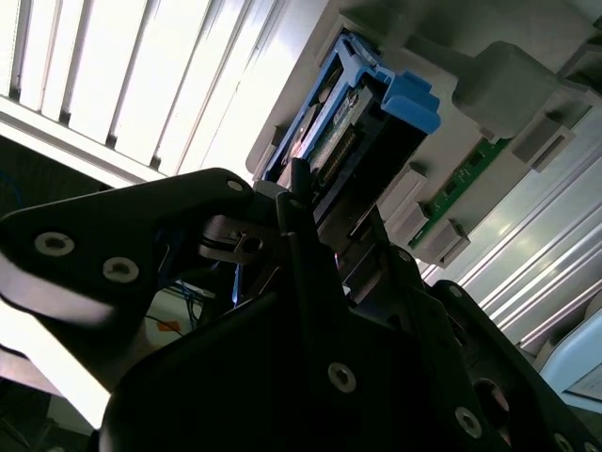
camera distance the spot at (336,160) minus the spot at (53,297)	0.076 metres.
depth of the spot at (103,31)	0.271 metres.
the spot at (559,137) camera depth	0.272 metres.
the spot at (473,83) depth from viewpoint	0.147 metres.
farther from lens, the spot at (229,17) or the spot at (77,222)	The spot at (229,17).
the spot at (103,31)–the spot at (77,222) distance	0.261 metres.
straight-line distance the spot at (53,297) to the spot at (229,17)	0.254 metres.
